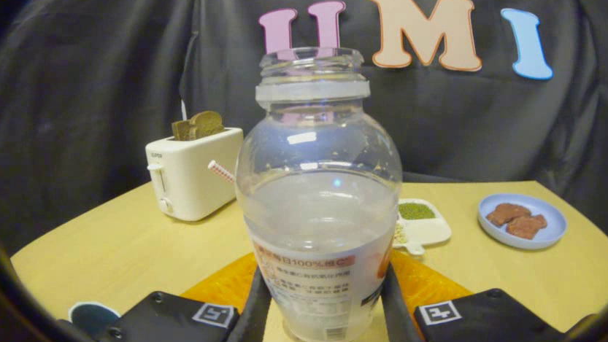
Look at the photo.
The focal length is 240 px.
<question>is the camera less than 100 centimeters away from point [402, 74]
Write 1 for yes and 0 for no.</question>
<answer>1</answer>
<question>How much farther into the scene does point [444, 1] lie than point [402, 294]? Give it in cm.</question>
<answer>Depth difference is 35.1 centimeters.</answer>
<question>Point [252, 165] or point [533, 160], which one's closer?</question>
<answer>That would be point [252, 165].</answer>
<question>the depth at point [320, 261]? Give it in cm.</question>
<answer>It's roughly 7.9 centimeters from the lens.</answer>
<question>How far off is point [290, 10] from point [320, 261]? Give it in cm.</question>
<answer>The distance is about 86.3 centimeters.</answer>
